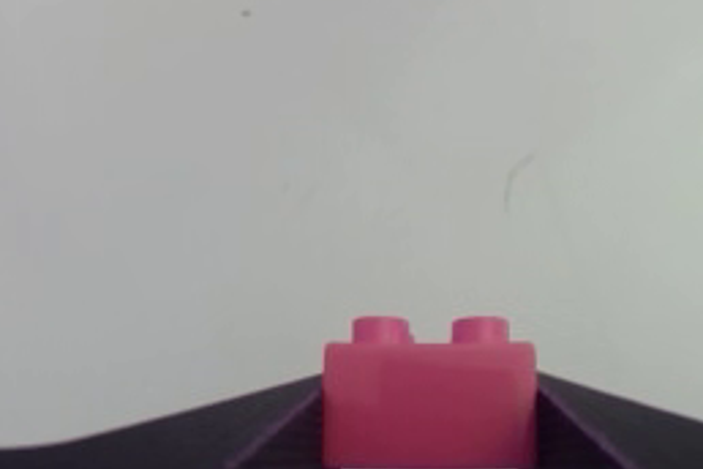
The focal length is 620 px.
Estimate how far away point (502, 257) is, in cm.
16.9
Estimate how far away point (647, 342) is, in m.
0.155
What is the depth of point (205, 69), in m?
0.208
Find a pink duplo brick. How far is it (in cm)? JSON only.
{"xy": [431, 402], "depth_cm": 8.9}
